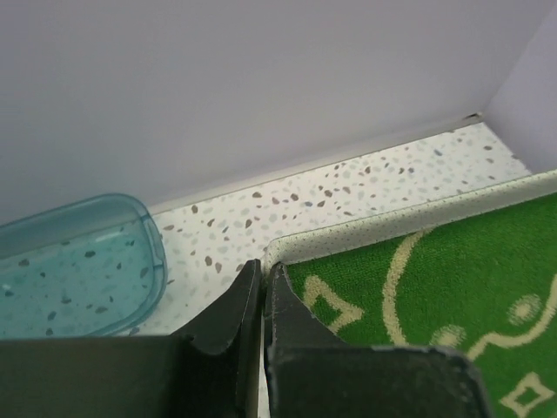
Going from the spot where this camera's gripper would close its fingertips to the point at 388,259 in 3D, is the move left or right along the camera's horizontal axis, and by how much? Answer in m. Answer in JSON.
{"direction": "right", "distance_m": 0.056}

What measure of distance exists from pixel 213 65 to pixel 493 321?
1.539 ft

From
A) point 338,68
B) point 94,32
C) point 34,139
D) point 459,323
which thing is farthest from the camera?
point 338,68

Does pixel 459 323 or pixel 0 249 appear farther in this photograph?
pixel 0 249

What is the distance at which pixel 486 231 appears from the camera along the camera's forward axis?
0.530 ft

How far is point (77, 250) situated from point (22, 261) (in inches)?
3.84

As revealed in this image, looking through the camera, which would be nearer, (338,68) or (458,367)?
(458,367)

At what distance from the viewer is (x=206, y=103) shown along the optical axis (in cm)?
54.5

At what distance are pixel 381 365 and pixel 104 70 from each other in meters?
0.523

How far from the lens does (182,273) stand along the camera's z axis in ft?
1.998

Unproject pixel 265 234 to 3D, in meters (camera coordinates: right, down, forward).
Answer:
(-0.037, 0.044, 0.653)

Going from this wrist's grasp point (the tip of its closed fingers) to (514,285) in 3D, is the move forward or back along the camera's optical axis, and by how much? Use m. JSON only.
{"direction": "forward", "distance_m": 0.027}

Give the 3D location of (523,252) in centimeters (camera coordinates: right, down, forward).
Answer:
(12.1, 2.1, 16.9)

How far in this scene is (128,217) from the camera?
2.049ft

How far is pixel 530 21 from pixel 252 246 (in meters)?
0.699

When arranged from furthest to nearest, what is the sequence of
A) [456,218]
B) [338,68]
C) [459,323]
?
[338,68]
[459,323]
[456,218]

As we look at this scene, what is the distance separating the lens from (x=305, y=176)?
73.1 centimetres

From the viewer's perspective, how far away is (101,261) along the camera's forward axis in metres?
0.617

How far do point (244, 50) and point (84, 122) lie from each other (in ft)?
0.843

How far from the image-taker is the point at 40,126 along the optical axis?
1.566ft

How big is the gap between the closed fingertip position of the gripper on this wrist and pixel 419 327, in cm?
8.8

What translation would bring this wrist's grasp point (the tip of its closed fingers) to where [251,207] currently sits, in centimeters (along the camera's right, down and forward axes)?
(-5.7, -3.3, 53.7)

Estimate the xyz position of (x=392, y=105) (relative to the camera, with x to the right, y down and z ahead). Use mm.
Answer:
(230, -226, 720)

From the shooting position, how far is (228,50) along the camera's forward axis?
0.484 metres

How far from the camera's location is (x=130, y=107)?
50.2 centimetres

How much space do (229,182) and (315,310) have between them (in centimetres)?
58.2

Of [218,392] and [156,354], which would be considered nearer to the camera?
[156,354]
